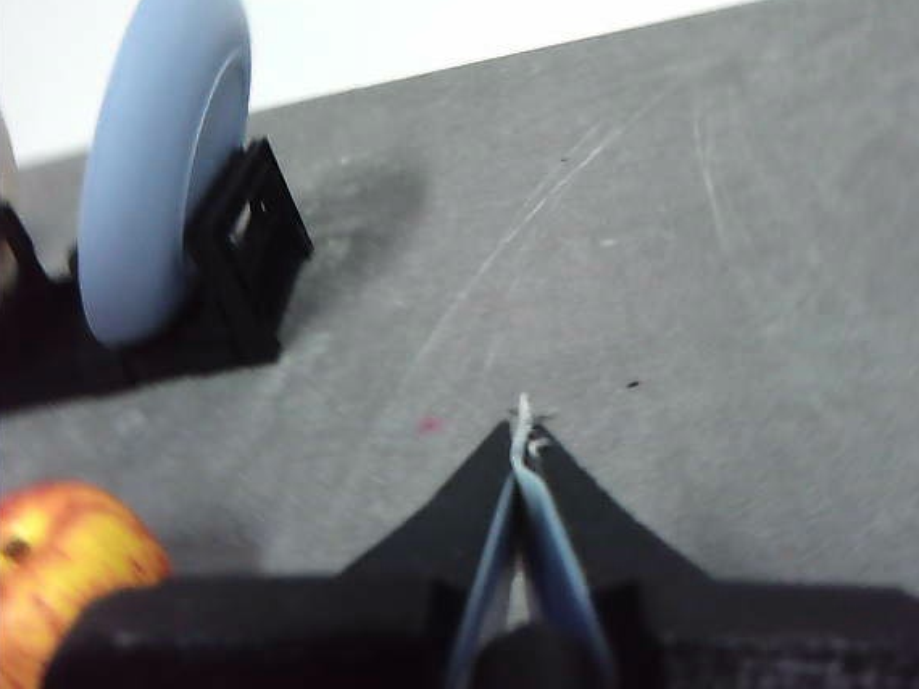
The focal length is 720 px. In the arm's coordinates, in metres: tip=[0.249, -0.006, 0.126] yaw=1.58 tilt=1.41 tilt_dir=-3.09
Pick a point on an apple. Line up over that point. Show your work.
Apple: at (74, 544)
Where the gripper would land: below the image
Gap right in the image ~ -0.144 m
Gap up in the image ~ 0.043 m
Image right, in the arm's axes = (cos(yaw), sin(yaw)) = (cos(1.58), sin(1.58)) = (-0.009, 1.000)
Image up, in the arm's axes = (-sin(yaw), cos(yaw)) = (-1.000, -0.009)
Move = gap right * image right + gap up * image up = -0.144 * (-0.009, 1.000) + 0.043 * (-1.000, -0.009) = (-0.042, -0.144) m
New position = tip + move = (0.249, -0.006) + (-0.042, -0.144) = (0.207, -0.150) m
Distance to move = sqrt((-0.042)**2 + (-0.144)**2) = 0.150 m
Lined up before moving (within 0.02 m)? 0.150 >= 0.02, so no
